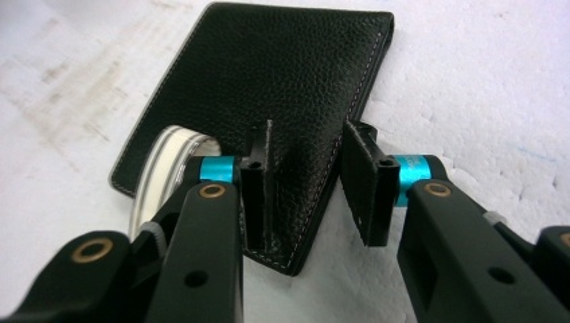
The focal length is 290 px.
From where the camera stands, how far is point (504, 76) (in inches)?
4.27

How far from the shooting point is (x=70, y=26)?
0.24m

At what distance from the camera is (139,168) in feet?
0.44

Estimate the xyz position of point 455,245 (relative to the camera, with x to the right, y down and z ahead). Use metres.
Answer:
(0.033, 0.016, 0.056)

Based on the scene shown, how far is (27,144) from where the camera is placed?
0.19 metres

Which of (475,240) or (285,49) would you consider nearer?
(475,240)

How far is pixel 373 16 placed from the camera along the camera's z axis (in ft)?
0.41

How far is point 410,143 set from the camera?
0.11m

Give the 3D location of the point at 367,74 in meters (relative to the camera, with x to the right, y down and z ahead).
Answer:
(0.033, -0.035, 0.117)

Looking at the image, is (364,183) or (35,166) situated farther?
(35,166)

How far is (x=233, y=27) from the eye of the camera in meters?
0.14

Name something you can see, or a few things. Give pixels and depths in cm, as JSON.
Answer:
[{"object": "black wallet", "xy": [268, 74], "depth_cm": 12.0}]

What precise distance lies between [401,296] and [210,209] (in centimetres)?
6.5

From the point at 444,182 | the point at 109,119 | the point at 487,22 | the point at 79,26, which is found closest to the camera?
the point at 444,182

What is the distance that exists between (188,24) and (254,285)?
0.543ft

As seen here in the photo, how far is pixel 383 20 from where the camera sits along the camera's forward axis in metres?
0.12

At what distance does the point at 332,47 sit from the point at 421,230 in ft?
0.28

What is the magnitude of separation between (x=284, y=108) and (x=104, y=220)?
103 millimetres
